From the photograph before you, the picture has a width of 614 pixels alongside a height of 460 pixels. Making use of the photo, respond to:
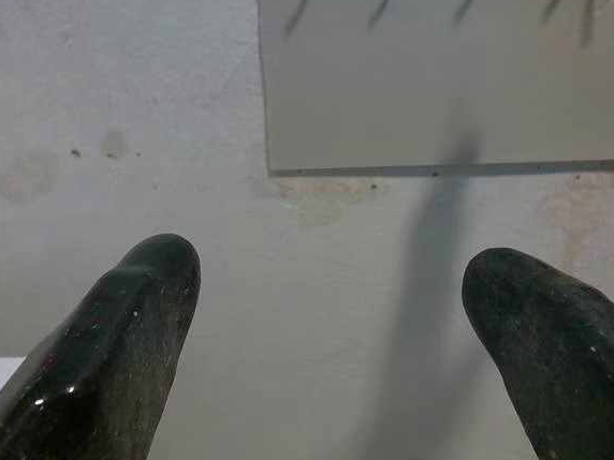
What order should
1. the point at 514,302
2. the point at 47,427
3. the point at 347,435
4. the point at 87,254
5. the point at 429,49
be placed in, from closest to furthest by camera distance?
1. the point at 47,427
2. the point at 514,302
3. the point at 429,49
4. the point at 87,254
5. the point at 347,435

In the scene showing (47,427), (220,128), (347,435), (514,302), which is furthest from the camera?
(347,435)

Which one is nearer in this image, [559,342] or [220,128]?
[559,342]

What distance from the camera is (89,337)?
6.2 centimetres

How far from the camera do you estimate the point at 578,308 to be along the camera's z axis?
0.232 ft

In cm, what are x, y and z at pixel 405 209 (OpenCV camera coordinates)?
(8.8, -1.8, 39.4)

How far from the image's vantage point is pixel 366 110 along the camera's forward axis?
0.362 m

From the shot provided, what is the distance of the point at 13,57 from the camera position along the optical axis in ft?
1.223

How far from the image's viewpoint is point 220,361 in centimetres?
47.1

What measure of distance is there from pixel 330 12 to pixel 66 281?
369 mm

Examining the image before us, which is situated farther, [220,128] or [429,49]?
[220,128]

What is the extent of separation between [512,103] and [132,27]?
1.037 ft

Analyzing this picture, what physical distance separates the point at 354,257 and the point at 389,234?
1.55 inches

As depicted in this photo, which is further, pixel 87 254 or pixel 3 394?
pixel 87 254

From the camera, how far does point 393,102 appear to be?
14.08 inches

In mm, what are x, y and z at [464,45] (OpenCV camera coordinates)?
(121, -143, 336)

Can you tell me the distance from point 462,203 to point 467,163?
0.036 m

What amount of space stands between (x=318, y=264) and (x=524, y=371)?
341 millimetres

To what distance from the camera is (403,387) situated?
0.464 m

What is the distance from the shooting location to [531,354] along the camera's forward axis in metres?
0.078

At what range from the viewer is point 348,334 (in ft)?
1.463

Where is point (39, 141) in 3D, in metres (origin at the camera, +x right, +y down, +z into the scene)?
(-0.249, -0.083, 0.400)

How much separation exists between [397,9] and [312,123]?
0.109 meters
